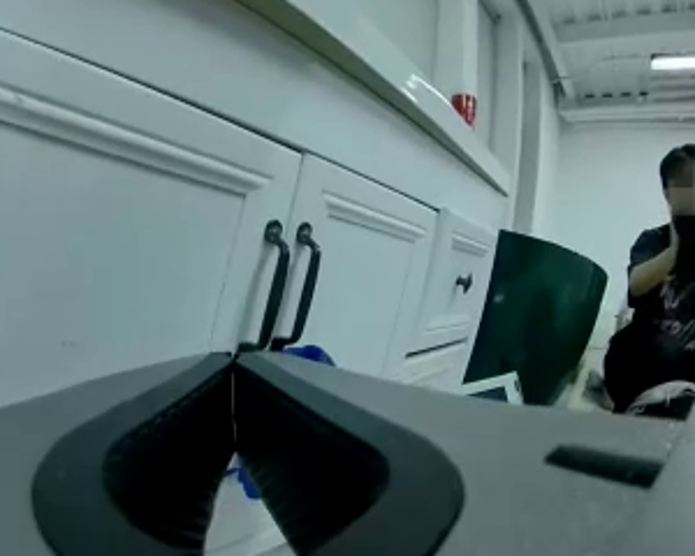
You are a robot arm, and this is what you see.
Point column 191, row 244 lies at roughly 237 mm from the camera.
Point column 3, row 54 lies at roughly 98 mm from the camera.
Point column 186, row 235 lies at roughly 231 mm from the camera.
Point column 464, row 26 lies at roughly 1649 mm from the camera.
